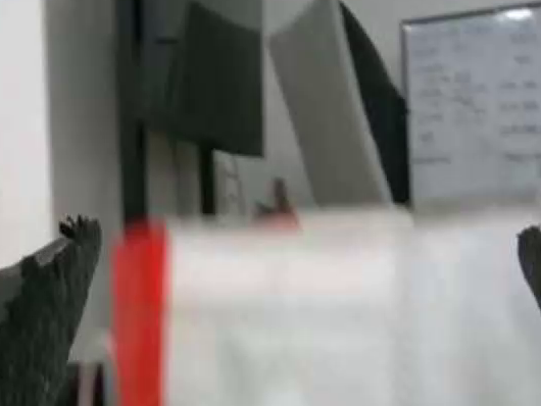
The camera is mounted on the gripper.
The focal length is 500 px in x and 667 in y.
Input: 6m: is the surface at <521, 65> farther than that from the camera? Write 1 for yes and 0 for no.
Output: 0
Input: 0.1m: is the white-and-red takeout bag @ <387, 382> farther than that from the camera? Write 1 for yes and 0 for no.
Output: 1
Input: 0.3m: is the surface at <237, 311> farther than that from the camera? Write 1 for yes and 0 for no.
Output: 0
